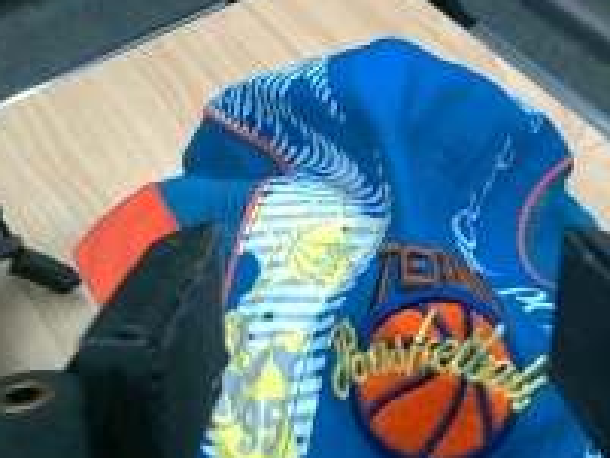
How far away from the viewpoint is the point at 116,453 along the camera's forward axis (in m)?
0.073

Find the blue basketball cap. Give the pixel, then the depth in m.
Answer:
[405,323], 0.122 m

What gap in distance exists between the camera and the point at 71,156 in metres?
0.501

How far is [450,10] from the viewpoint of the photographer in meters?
1.474

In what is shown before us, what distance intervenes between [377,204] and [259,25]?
1.545ft

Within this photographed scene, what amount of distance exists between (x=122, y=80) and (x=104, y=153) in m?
0.078

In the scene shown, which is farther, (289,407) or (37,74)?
(37,74)

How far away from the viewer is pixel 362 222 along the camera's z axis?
0.489 ft

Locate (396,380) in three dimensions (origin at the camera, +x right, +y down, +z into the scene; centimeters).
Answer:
(1.7, 2.9, 12.4)

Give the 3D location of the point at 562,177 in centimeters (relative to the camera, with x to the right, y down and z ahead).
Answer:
(8.7, -1.7, 21.8)

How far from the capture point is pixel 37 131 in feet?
1.693

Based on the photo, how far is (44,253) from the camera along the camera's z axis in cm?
41.9

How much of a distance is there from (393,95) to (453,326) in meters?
0.059

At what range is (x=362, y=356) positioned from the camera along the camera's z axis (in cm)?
12.7

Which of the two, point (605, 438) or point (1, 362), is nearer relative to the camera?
point (605, 438)

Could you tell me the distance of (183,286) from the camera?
8.4 centimetres

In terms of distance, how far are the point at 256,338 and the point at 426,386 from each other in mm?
42

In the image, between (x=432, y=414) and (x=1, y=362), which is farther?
(x=1, y=362)
